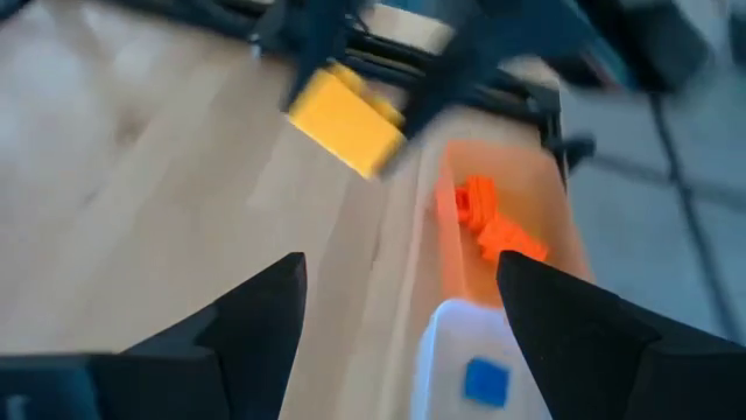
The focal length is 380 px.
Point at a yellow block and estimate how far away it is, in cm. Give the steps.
Pixel: (332, 114)
Edge pixels: (306, 87), (393, 152)
Size in pixels = √((393 − 306)² + (152 − 87)²) = 109 px
Real size ≈ 3.5 cm
Distance from the camera = focal length × real size / size in pixels = 380 × 3.5 / 109 = 12.2 cm
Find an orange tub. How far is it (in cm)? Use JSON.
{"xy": [521, 168], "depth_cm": 44.5}
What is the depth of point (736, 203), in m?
1.691
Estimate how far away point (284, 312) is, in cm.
8.5
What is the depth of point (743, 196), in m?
1.723
